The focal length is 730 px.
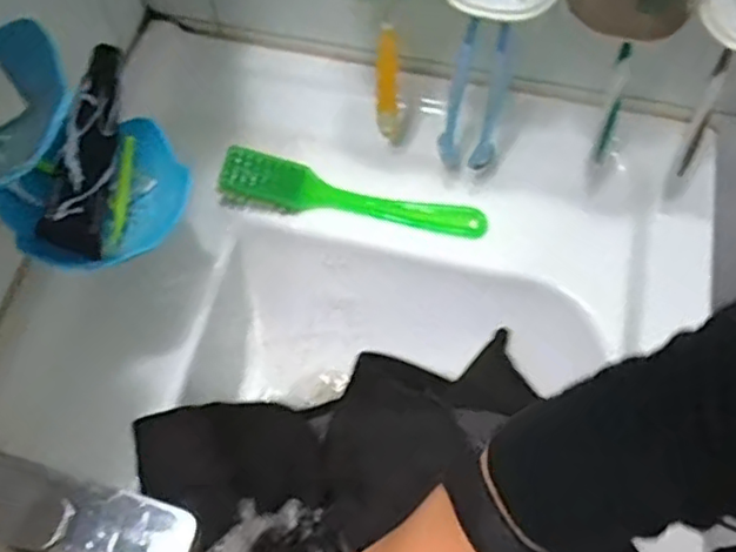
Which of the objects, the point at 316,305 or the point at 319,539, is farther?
the point at 316,305

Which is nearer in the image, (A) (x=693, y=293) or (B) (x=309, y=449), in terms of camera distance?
(A) (x=693, y=293)

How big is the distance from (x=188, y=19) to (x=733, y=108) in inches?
17.62

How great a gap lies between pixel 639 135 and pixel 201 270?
35.7 centimetres

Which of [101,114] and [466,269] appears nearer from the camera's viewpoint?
[101,114]

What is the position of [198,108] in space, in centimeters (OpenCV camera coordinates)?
(-14.7, -14.5, 63.4)

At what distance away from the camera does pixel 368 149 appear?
1.999 ft

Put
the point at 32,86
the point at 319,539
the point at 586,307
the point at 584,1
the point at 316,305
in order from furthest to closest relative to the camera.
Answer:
the point at 316,305 → the point at 586,307 → the point at 319,539 → the point at 584,1 → the point at 32,86

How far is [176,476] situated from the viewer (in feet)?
1.616

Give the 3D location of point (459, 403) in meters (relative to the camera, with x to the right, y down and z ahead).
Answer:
(0.069, 0.096, 0.552)

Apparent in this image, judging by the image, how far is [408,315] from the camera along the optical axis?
603mm

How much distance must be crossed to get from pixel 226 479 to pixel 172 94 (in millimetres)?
329

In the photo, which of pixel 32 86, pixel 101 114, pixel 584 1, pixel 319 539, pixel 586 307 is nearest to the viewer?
pixel 32 86

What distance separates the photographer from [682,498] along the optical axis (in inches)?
14.26

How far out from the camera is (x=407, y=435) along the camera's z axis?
522mm

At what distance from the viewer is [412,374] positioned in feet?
1.961

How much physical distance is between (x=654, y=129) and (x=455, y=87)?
0.191 m

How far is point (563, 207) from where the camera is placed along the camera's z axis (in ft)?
1.876

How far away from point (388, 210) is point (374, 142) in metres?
0.069

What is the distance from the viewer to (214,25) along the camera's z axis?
61.7cm

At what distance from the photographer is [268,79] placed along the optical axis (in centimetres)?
61.7

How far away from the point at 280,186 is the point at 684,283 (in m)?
0.309

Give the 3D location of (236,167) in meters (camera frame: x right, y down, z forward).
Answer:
(-0.101, -0.084, 0.567)
